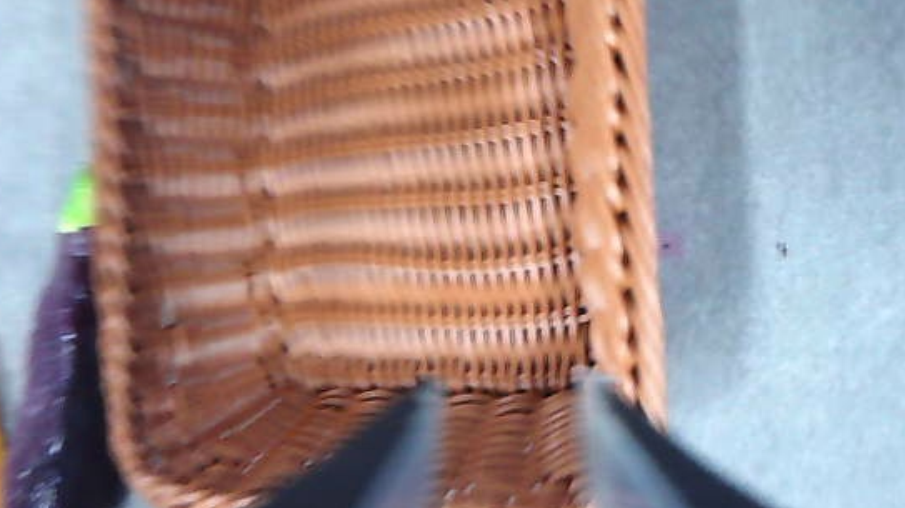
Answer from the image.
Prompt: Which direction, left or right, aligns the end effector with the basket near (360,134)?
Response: Left.

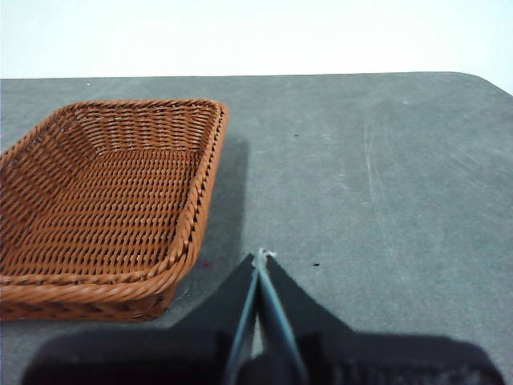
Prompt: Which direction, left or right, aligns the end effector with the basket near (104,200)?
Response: Left.

